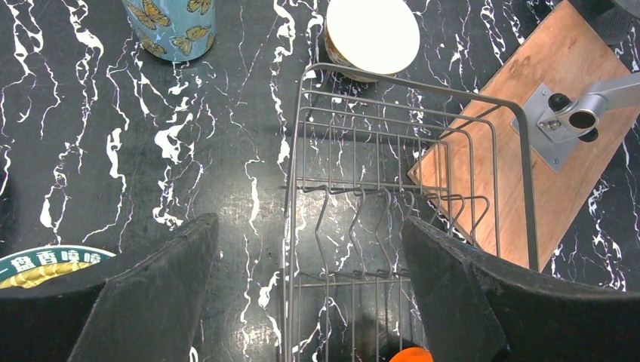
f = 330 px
[request] To place a caption next to the blue butterfly mug inside the gap between the blue butterfly mug and the gripper, should it sit to the left or right of the blue butterfly mug?
[reply] right
[request] Between saying the blue butterfly mug is on the photo's right and saying it is on the photo's left, which is accurate, the first or the second?
[reply] the second
